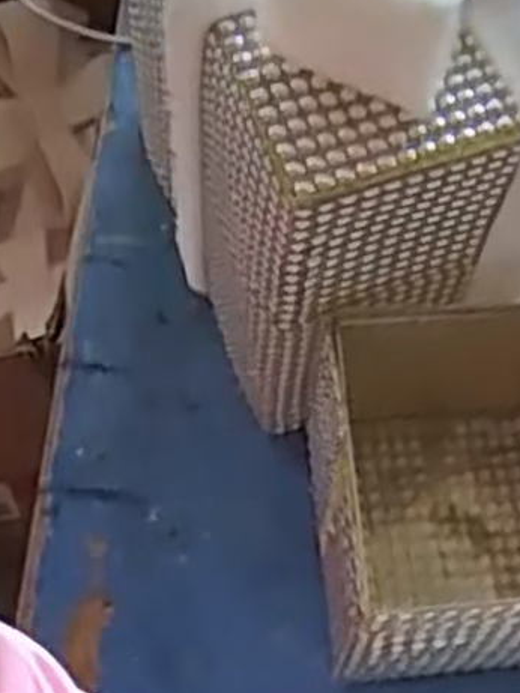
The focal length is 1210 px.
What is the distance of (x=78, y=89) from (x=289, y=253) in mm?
1051

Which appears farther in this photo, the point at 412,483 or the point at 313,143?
the point at 412,483

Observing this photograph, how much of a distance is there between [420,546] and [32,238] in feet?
3.019

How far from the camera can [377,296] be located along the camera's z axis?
2.104ft

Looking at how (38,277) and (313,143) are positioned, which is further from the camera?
(38,277)

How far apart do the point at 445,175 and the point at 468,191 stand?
0.029 meters

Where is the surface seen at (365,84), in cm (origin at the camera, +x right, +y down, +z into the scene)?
(4.9, -12.1, 55.1)

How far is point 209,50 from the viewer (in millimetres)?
583

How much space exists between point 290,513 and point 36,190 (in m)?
0.907

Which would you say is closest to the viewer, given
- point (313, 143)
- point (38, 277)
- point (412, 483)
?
point (313, 143)

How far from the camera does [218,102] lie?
23.19 inches

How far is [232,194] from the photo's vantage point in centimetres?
61.8

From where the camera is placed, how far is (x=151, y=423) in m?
0.762

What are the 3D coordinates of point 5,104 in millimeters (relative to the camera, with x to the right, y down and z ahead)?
(-323, -308, 1536)

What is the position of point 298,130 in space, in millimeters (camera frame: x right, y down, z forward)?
(17, -99, 544)

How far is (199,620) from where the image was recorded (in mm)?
712

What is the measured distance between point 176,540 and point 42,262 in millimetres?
828

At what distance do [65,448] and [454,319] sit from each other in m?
0.261

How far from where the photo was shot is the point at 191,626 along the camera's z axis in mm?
710

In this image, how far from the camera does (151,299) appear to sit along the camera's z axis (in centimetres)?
80.2

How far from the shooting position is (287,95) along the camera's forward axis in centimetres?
56.2

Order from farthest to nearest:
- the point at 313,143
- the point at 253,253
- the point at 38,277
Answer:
the point at 38,277 > the point at 253,253 > the point at 313,143
